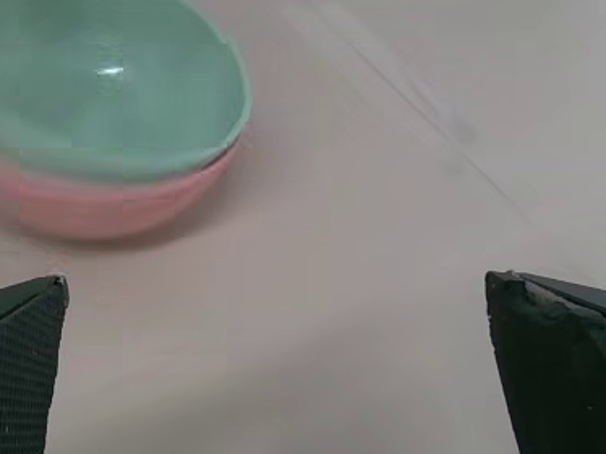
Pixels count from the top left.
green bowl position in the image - (81,64)
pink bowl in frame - yes
